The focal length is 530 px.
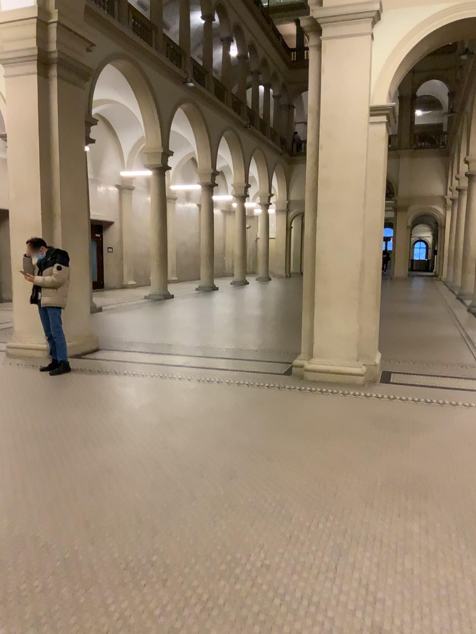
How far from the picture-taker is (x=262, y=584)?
2.45m

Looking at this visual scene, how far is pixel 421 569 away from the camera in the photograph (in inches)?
102

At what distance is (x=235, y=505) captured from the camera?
3211 mm

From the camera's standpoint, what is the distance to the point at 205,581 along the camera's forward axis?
2469mm

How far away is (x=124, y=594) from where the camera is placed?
93.3 inches

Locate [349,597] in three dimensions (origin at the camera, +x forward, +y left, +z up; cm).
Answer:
(237, -51, -129)

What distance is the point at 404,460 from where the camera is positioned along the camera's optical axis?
12.8 feet

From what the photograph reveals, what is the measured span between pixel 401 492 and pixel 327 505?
540mm

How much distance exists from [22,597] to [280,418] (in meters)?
2.88

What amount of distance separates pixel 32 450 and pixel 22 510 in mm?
953

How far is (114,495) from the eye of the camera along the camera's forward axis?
3.31 m

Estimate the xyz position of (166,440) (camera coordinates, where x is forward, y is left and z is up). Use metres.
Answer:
(4.27, 0.58, -1.06)

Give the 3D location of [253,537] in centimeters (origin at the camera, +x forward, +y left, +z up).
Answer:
(285, -9, -123)

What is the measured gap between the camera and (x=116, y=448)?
13.4 ft

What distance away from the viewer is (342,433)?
448cm
